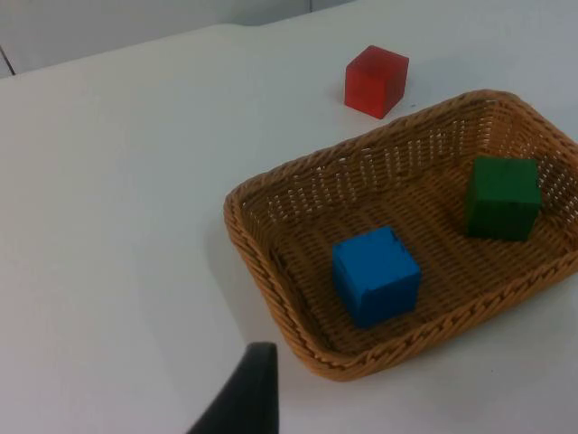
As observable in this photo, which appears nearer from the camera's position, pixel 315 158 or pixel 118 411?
pixel 118 411

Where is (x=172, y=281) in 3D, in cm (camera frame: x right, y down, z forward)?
(-10.3, 4.6, 47.8)

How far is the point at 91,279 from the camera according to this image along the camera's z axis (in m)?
0.484

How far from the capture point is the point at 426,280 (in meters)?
0.455

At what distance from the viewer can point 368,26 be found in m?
0.719

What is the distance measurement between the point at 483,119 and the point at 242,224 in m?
0.253

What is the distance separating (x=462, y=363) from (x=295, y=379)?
12.6cm

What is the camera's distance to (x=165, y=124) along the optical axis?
2.012 ft

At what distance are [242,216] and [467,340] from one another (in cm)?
19.9

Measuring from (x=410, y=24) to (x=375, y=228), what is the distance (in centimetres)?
35.4

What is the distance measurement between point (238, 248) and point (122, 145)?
9.76 inches

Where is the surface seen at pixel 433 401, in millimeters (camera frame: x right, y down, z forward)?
(100, 124, 399)

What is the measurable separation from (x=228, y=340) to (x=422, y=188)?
0.228 meters

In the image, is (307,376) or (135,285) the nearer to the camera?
(307,376)

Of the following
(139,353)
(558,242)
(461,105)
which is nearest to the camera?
(139,353)

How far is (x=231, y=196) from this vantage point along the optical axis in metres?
0.451

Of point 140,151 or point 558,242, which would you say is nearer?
point 558,242

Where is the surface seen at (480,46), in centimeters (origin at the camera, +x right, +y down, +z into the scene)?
(22.7, -22.0, 67.9)

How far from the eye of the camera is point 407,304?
16.74 inches

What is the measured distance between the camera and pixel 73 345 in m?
0.443

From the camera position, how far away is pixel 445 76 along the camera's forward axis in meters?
0.643

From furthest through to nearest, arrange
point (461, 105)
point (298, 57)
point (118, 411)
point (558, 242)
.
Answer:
point (298, 57)
point (461, 105)
point (558, 242)
point (118, 411)

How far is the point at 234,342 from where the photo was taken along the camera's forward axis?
1.435 ft
